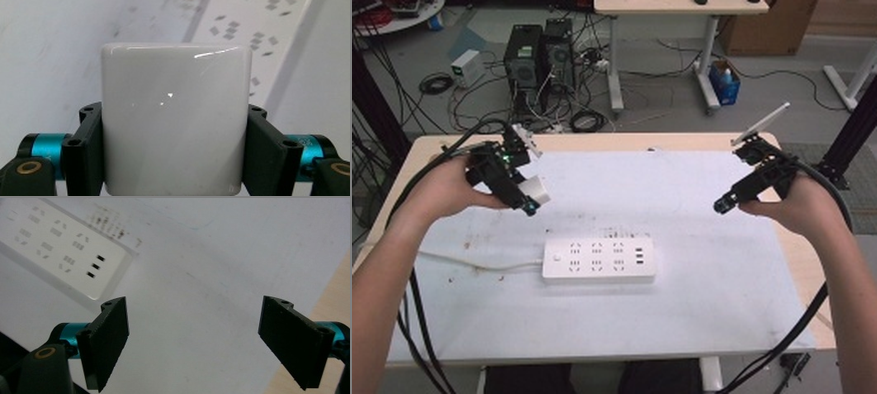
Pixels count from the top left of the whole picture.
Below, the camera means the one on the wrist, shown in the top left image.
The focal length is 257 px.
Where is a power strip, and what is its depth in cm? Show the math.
Pixel: (244, 18)
Opposite edges: (206, 6), (291, 43)
Span in the image = sqrt((291 - 206)**2 + (43 - 6)**2) = 93 px
Real span ~ 8.7 cm
Depth = focal length * real span / span in the image = 257 * 8.7 / 93 = 24.0 cm
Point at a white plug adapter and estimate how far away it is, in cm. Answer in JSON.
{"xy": [174, 120], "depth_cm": 8.6}
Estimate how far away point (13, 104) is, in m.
0.27
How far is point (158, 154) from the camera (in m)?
0.09
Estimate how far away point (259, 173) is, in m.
0.08
